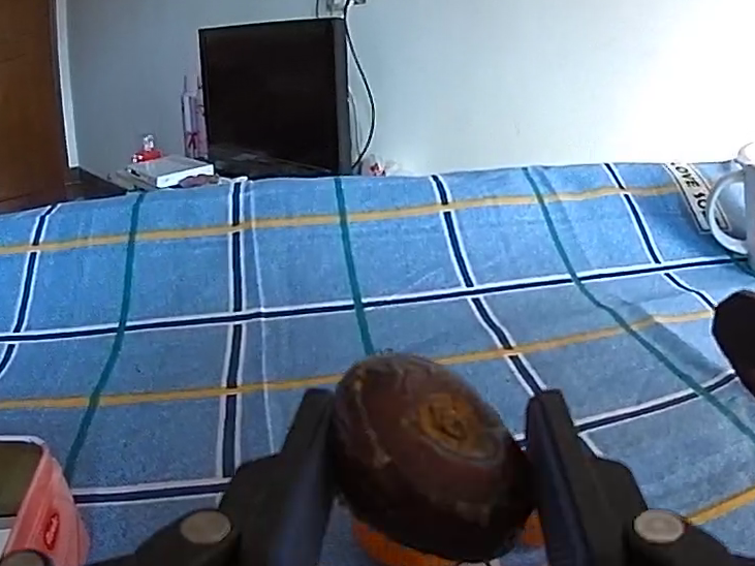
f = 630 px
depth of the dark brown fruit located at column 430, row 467 9.8 cm
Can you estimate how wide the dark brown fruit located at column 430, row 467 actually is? 3.9 cm
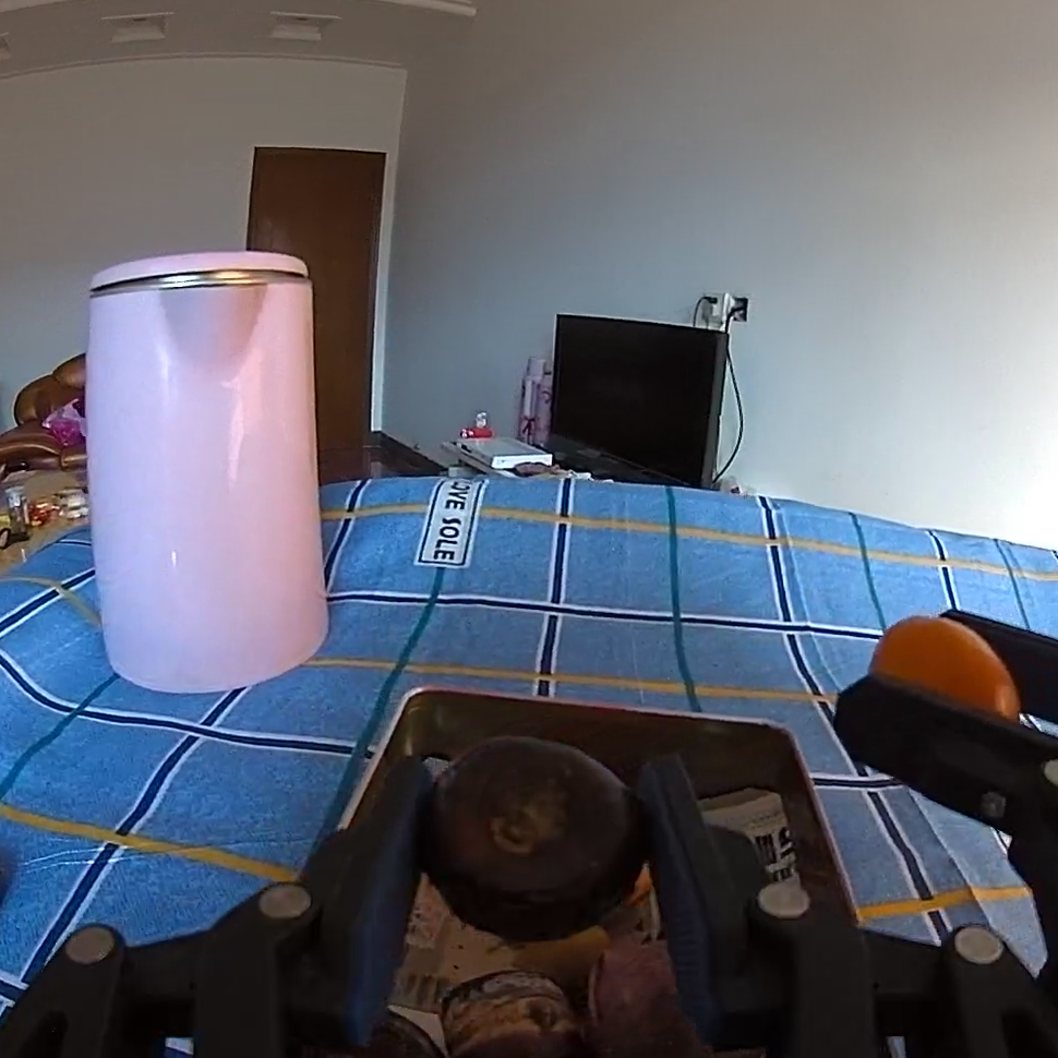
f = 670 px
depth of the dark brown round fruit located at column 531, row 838 10.0 cm
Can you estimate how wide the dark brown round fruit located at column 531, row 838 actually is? 3.5 cm
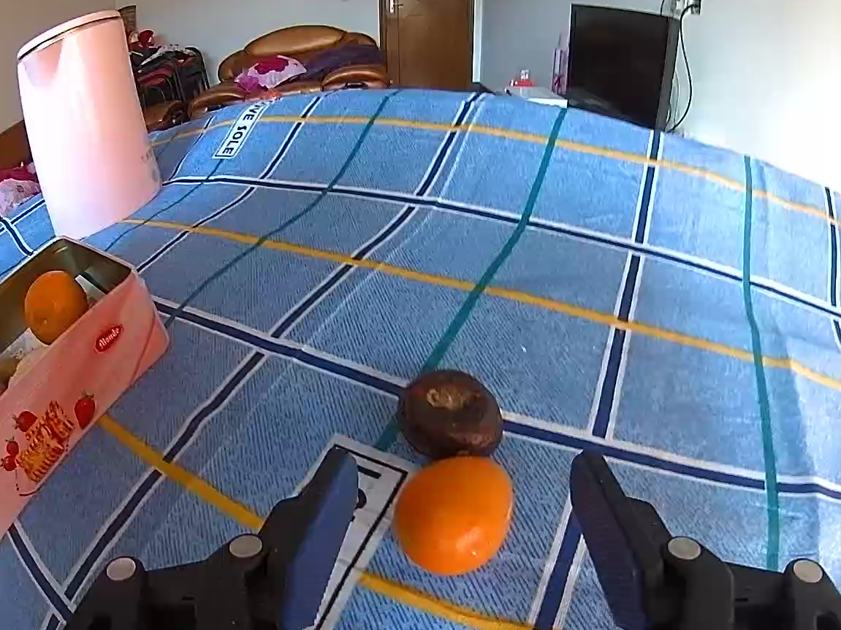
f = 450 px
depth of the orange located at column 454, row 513 11.8 cm
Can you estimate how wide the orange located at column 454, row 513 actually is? 3.4 cm
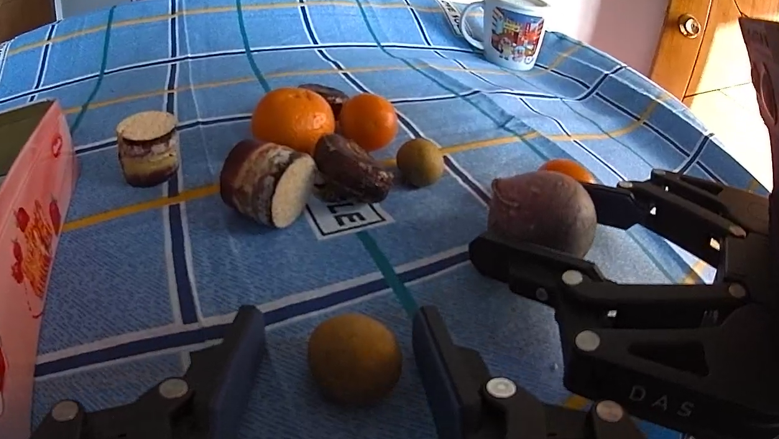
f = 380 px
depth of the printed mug 39.0 cm
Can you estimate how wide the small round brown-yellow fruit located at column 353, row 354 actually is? 2.6 cm
